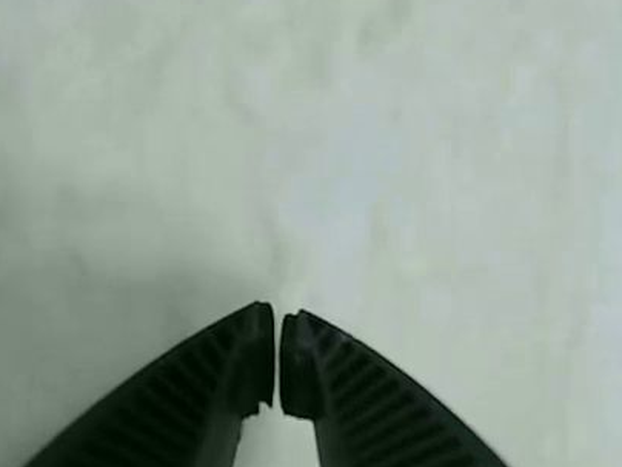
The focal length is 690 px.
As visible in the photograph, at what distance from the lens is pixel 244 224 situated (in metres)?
0.14

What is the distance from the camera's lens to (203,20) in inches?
5.63

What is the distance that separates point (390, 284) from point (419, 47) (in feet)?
0.17

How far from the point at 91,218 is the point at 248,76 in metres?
0.04

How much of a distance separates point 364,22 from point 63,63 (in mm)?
62

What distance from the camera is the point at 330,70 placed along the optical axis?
5.64 inches

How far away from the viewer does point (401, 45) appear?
0.489 feet

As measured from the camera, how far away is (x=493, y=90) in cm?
15.2

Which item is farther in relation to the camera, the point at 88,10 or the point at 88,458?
the point at 88,10

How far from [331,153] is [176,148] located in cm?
3.2

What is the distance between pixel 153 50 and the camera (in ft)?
0.46

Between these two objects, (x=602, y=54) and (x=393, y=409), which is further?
(x=602, y=54)

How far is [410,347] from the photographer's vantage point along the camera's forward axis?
14.5 cm

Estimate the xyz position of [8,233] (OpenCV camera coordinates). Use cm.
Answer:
(-5.8, 0.0, 13.5)

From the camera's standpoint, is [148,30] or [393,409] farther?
[148,30]

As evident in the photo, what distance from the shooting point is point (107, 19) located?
14.0 cm

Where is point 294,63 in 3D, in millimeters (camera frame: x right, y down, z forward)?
(-3, -36, 145)

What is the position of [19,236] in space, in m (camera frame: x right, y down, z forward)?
(-0.056, 0.001, 0.135)

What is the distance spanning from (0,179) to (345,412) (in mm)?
82

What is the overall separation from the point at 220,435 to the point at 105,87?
7.4 cm

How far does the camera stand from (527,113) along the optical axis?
0.501 feet
